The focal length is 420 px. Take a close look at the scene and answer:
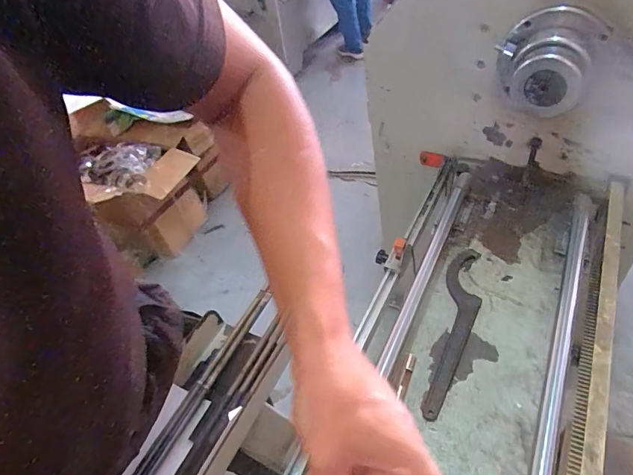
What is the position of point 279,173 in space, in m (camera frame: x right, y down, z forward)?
(-0.027, -0.050, 0.334)

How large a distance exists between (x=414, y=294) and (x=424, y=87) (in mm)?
474

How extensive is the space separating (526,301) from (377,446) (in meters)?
0.535

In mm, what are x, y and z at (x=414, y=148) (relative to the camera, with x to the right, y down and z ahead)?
(250, -226, 1046)

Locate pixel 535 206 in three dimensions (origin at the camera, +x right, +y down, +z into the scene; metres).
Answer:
(0.435, -0.062, 0.799)

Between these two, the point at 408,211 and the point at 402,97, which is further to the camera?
the point at 408,211

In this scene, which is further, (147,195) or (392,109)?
(147,195)

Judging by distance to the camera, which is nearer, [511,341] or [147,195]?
[511,341]

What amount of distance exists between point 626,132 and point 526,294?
0.365 meters

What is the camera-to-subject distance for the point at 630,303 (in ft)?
4.196

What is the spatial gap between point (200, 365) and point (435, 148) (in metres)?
0.718

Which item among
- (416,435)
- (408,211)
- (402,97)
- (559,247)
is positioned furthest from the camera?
(408,211)

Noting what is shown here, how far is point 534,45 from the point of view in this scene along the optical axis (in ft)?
2.212

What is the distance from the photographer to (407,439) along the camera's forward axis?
0.904 feet

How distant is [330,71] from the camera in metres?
2.400

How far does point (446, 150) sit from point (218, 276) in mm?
1252

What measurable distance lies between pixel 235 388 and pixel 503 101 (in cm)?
71.7

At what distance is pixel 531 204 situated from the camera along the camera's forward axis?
806 mm

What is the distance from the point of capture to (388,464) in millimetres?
276

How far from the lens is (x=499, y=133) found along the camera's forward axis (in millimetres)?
882

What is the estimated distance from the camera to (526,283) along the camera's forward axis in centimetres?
72.1

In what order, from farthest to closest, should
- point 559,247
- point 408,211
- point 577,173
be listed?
point 408,211 > point 577,173 > point 559,247

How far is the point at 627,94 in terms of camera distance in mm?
687
